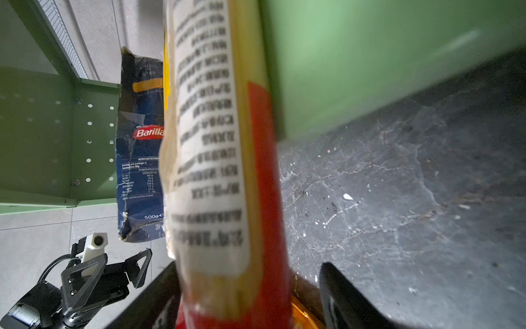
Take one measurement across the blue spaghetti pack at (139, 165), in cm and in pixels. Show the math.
True span ≈ 20.3 cm
Opposite edges: (139, 56), (140, 241)
Span in the image = √((140 - 139)² + (241 - 56)²) = 185 px
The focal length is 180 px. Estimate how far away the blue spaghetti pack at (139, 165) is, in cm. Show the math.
Depth = focal length × true span / span in the image = 180 × 20.3 / 185 = 19.8 cm
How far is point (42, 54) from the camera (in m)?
0.228
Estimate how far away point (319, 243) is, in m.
0.207
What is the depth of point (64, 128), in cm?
28.7
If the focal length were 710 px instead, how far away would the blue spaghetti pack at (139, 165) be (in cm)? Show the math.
Depth = focal length × true span / span in the image = 710 × 20.3 / 185 = 77.9 cm
